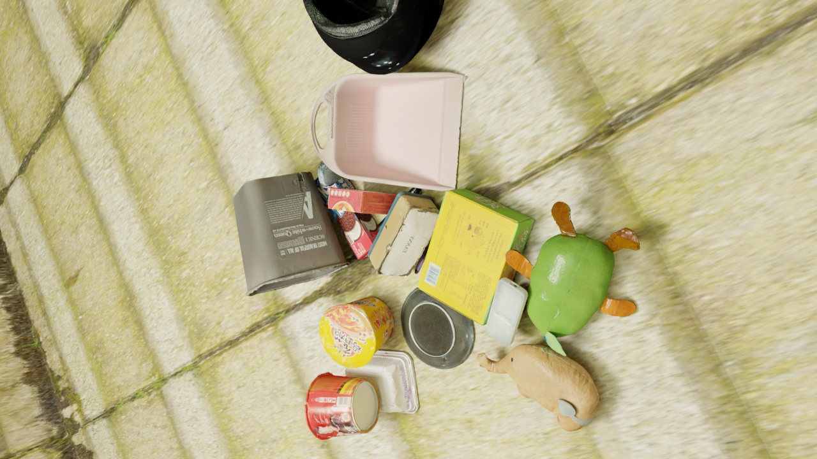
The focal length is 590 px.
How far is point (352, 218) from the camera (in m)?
1.228
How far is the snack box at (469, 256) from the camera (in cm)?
108.1
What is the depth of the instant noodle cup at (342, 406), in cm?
121.6
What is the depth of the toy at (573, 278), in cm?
96.8
